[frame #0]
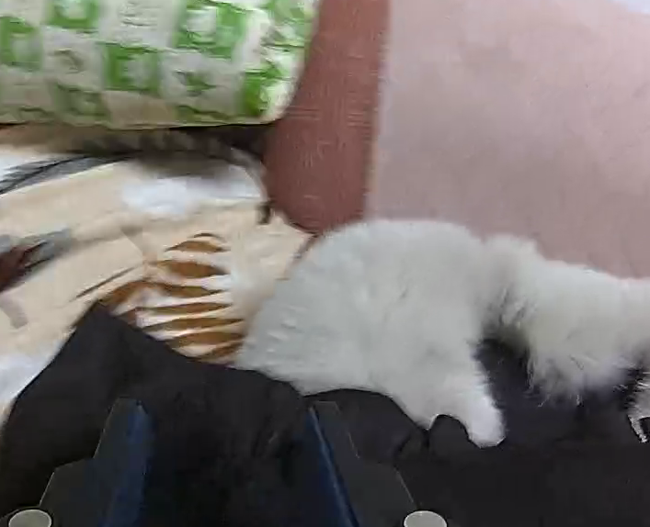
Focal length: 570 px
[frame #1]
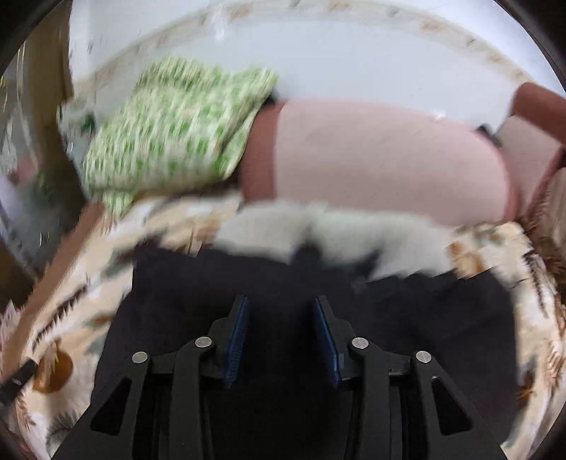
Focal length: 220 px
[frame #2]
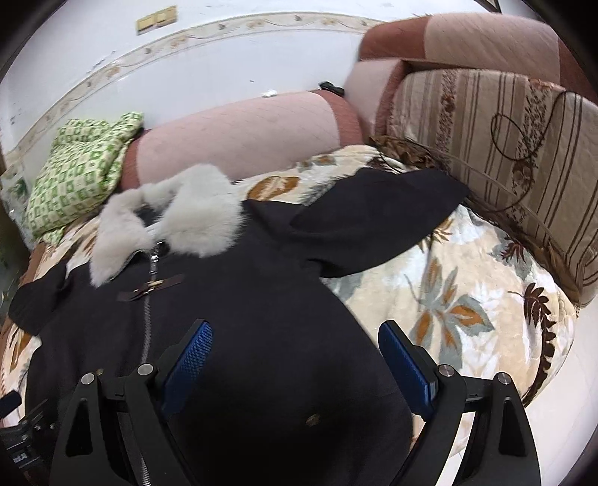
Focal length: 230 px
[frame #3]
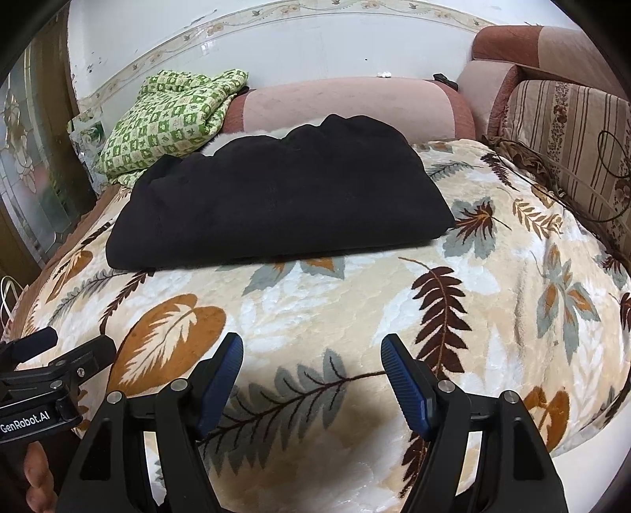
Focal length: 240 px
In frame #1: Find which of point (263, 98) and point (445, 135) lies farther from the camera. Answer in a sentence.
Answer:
Point (263, 98) lies farther out.
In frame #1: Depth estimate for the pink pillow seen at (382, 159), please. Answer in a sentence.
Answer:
The pink pillow seen at (382, 159) sits about 0.372 m away.
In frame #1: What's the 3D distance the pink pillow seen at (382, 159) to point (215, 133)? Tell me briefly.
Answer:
0.316 m or so.
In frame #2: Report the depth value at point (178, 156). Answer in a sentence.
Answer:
The depth is 0.560 m.
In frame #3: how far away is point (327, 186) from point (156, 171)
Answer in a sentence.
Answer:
The distance is about 0.320 m.
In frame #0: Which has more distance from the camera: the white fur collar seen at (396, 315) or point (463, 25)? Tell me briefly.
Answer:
Looks like point (463, 25).
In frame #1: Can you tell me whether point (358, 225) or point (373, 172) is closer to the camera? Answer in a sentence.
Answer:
Point (358, 225) is closest.
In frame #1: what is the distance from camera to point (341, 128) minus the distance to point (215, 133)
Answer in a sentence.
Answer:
My estimate is 0.056 m.
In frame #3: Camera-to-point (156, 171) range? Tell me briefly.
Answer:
Roughly 0.338 m.
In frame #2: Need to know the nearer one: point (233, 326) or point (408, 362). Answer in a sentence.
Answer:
That would be point (408, 362).
